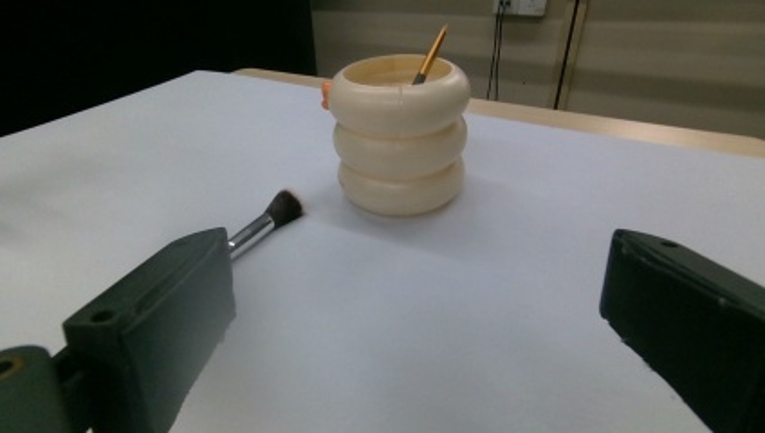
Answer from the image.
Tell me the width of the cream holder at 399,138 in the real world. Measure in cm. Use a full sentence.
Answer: The width across the cream holder at 399,138 works out to 9.7 cm.
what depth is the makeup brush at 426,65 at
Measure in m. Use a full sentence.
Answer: The z-distance from the camera to the makeup brush at 426,65 is 0.292 m.
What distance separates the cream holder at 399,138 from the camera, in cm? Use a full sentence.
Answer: The camera sees the cream holder at 399,138 at a depth of 25.9 cm.
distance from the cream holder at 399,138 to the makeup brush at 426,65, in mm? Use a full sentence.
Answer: In the real scene, the cream holder at 399,138 and the makeup brush at 426,65 are separated by 72 mm, point to point.
